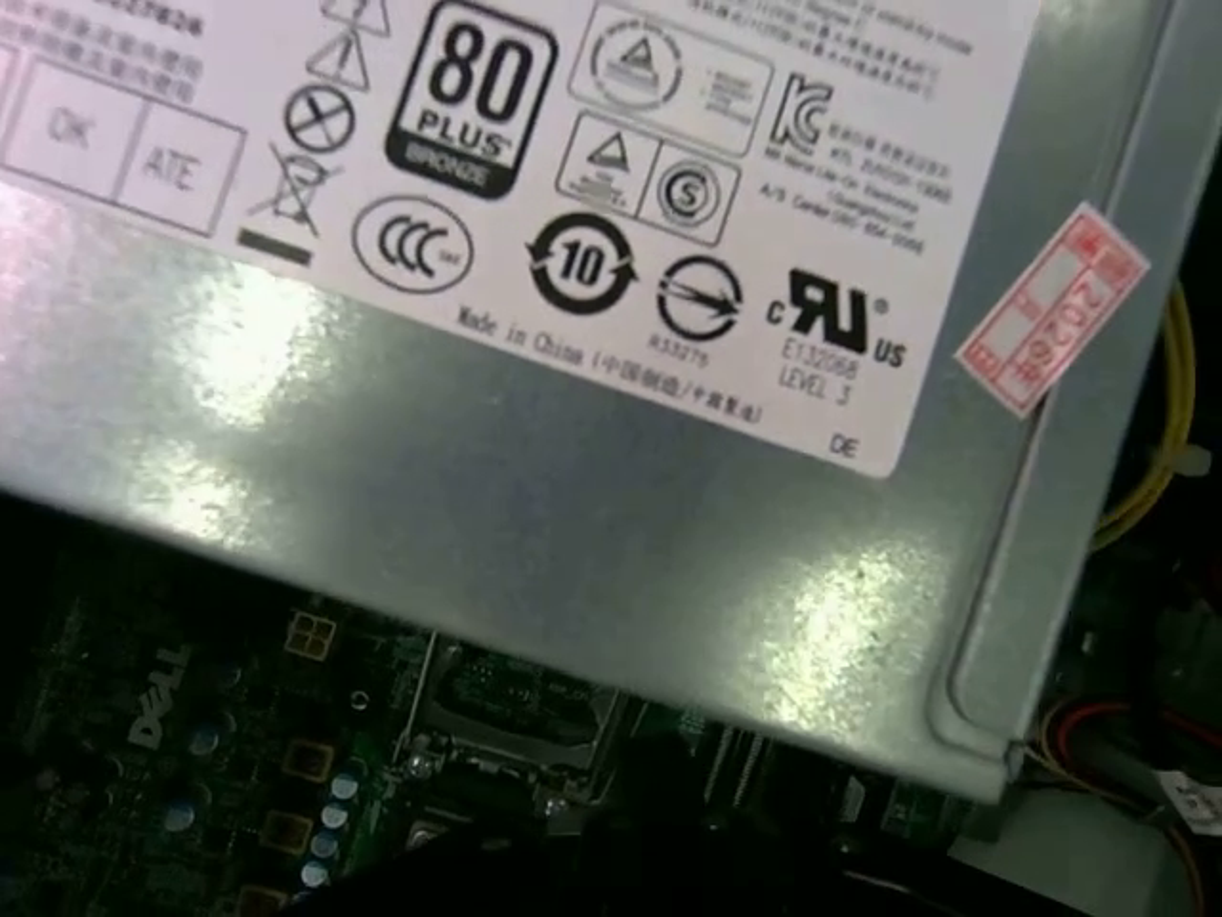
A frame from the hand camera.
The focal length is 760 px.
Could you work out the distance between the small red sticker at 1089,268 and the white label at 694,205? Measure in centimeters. Somewhere around 2.9 centimeters.
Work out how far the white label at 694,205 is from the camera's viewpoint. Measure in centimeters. The camera is 5.2 centimeters from the white label at 694,205.
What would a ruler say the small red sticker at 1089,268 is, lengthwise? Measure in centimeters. 1.5 centimeters or so.
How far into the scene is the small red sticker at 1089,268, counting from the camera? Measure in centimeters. Somewhere near 5.4 centimeters.
